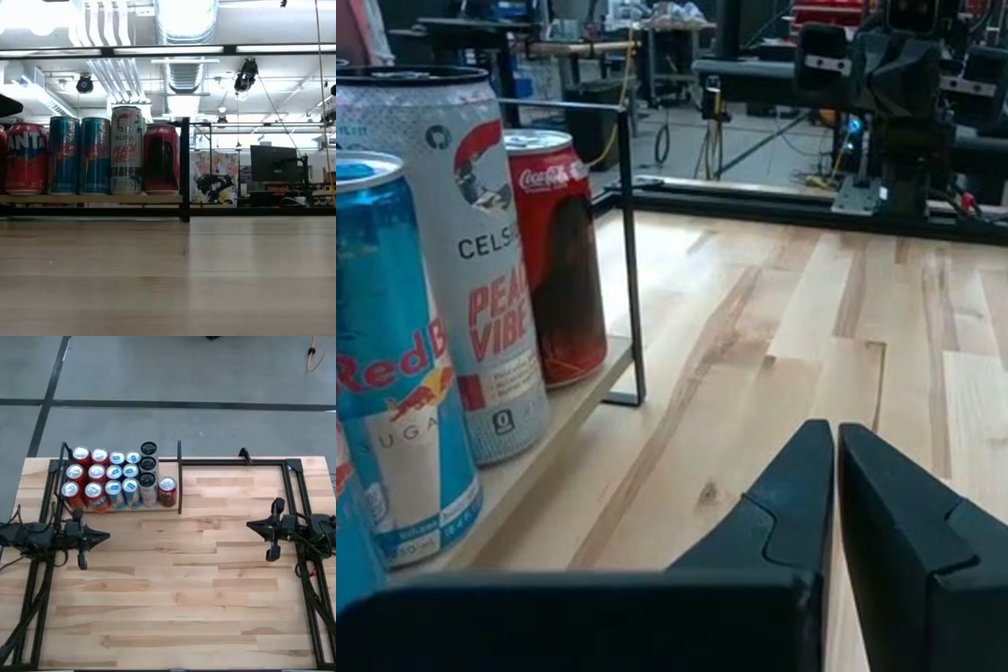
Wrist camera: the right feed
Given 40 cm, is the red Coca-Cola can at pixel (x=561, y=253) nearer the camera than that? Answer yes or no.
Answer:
Yes.
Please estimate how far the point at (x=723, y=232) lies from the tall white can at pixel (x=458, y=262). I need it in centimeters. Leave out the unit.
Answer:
50.1
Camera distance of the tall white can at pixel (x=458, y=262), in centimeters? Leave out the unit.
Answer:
23.8
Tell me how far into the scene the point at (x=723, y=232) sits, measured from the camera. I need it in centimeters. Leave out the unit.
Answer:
71.0
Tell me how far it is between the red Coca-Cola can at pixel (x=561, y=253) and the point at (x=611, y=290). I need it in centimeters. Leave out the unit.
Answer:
26.8
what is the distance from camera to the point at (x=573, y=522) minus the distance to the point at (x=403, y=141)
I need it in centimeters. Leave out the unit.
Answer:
9.7
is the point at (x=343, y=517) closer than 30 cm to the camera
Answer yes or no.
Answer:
Yes.
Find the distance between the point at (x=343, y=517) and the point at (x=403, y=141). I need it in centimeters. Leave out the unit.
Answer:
11.9
